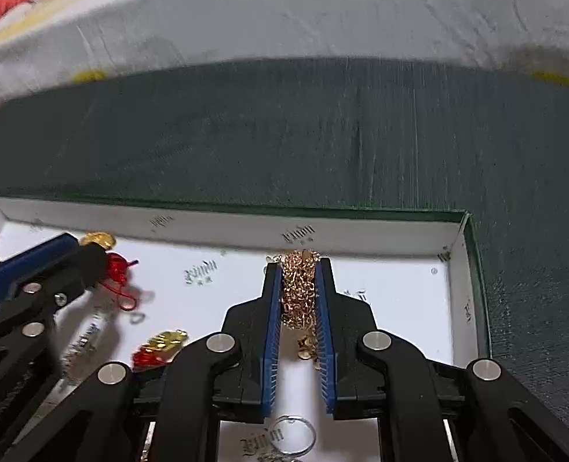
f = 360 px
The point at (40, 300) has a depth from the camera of 10.3 cm.
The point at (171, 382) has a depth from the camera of 6.8 cm.
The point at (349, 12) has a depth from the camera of 28.8 cm.
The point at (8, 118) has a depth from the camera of 39.0 cm.
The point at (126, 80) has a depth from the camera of 36.4 cm.
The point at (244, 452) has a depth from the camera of 13.0 cm.
